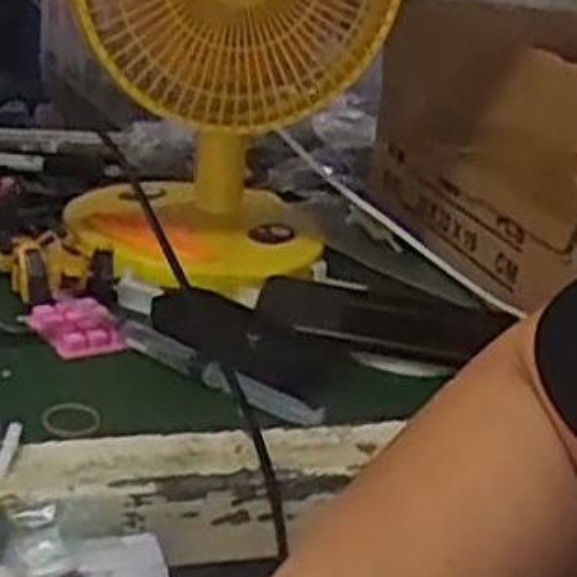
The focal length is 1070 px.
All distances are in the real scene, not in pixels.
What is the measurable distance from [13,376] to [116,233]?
16.8cm

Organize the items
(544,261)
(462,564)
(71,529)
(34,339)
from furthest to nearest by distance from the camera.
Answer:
(544,261) → (34,339) → (71,529) → (462,564)

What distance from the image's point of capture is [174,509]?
0.50m

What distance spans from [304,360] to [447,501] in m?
0.30

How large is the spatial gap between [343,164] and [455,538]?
0.62 meters

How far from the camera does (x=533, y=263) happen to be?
2.321ft

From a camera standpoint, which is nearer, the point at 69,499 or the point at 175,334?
the point at 69,499

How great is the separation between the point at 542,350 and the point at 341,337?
289mm

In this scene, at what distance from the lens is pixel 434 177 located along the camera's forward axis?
831 mm

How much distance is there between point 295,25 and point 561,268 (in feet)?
0.76

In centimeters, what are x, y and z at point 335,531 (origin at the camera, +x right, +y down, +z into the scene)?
(1.4, 7.4, 33.6)

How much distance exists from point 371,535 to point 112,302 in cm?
39.8

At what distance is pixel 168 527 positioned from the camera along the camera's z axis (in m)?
0.50

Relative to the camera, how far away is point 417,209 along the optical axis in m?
0.85

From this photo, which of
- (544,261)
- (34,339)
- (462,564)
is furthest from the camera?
(544,261)

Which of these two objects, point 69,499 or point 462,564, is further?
point 69,499

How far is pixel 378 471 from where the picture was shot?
374mm

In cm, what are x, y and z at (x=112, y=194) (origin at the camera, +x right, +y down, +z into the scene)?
(-13.9, -7.4, 84.0)

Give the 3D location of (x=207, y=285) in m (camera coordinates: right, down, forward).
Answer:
(-0.053, -0.002, 0.699)

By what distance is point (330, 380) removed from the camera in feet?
2.13

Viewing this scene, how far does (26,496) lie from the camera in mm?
481

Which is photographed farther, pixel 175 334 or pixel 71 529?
pixel 175 334

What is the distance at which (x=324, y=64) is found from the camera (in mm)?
712
